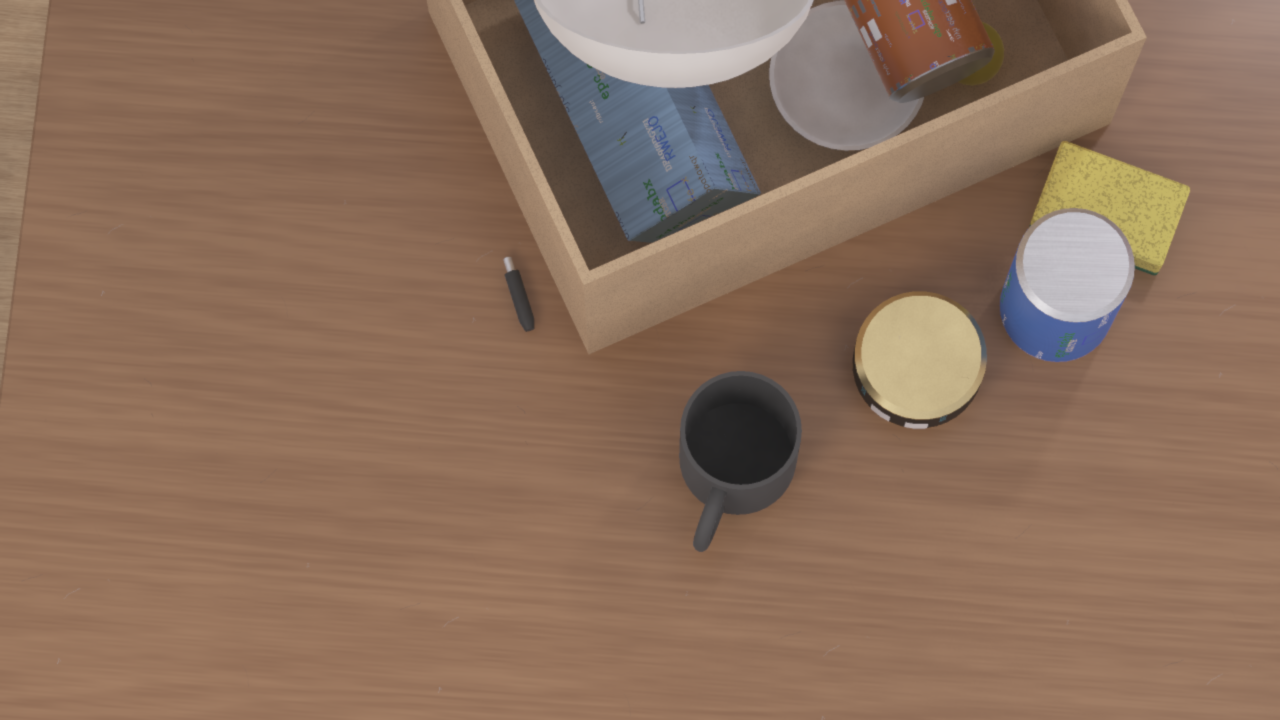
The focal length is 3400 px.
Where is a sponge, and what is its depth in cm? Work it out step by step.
Position in the image: (1117, 199)
Opposite edges: (1045, 183), (1174, 232)
Apparent size = sqrt((1174 - 1045)^2 + (232 - 183)^2) = 138 px
Physical size: about 8.9 cm
Depth = focal length * physical size / apparent size = 3400 * 8.9 / 138 = 219.3 cm
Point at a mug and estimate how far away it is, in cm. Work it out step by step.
Position in the image: (737, 447)
Opposite edges: (728, 372), (752, 512)
Apparent size = sqrt((752 - 728)^2 + (512 - 372)^2) = 142 px
Physical size: about 9.3 cm
Depth = focal length * physical size / apparent size = 3400 * 9.3 / 142 = 222.7 cm
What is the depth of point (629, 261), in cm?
205.5
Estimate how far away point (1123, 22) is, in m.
2.099
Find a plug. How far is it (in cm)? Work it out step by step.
Position in the image: (519, 296)
Opposite edges: (507, 257), (529, 330)
Apparent size = sqrt((529 - 507)^2 + (330 - 257)^2) = 76 px
Physical size: about 5.1 cm
Depth = focal length * physical size / apparent size = 3400 * 5.1 / 76 = 228.2 cm
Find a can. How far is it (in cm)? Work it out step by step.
Position in the image: (1066, 284)
Opposite edges: (1014, 259), (1117, 310)
Apparent size = sqrt((1117 - 1014)^2 + (310 - 259)^2) = 115 px
Physical size: about 7.1 cm
Depth = focal length * physical size / apparent size = 3400 * 7.1 / 115 = 209.9 cm
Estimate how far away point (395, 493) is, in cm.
219.4
